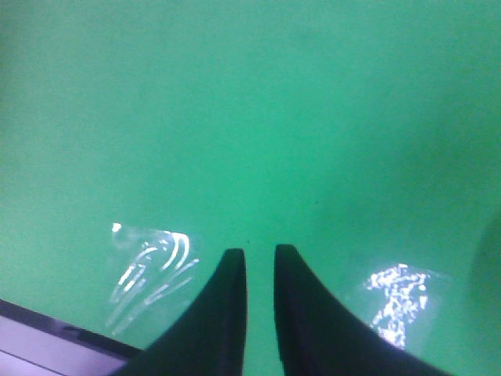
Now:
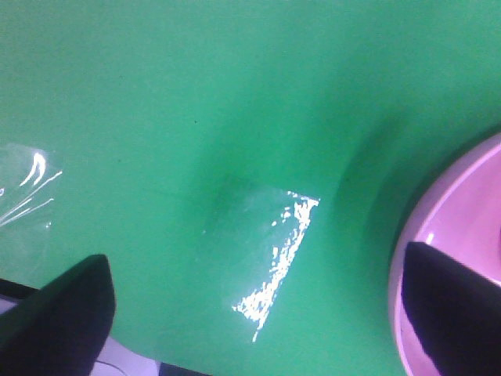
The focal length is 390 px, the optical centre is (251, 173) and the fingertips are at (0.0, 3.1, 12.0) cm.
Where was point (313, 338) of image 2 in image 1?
out of view
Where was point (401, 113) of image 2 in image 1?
out of view
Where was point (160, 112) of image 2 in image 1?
[283, 195]
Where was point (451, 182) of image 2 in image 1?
out of view
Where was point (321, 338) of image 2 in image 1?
out of view
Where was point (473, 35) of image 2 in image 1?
out of view
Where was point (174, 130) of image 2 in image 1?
[297, 211]
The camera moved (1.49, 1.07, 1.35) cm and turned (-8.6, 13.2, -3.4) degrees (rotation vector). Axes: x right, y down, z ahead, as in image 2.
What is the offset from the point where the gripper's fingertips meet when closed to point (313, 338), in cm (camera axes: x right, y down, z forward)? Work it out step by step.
Match in image 1: out of view, so can't triangulate
Depth by eye ≈ 23.9 cm
Right of the camera = (x - centre x) × depth / focal length = (313 - 251) × 23.9 / 390 = 3.8 cm
Down from the camera = (y - centre y) × depth / focal length = (338 - 173) × 23.9 / 390 = 10.1 cm
From the fingertips = (right, down, depth) - fingertips = (3.8, 10.1, 23.9) - (0.0, 3.1, 12.0) = (3.8, 7.0, 11.9) cm
Would closing now pinch that exact spot? no
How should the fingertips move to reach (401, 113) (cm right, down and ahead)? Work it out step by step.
Match in image 1: out of view, so can't triangulate
Depth by eye ≈ 21.7 cm
Right of the camera = (x - centre x) × depth / focal length = (401 - 251) × 21.7 / 390 = 8.3 cm
Down from the camera = (y - centre y) × depth / focal length = (113 - 173) × 21.7 / 390 = -3.3 cm
From the fingertips = (right, down, depth) - fingertips = (8.3, -3.3, 21.7) - (0.0, 3.1, 12.0) = (8.3, -6.4, 9.7) cm
Would closing now pinch that exact spot? no
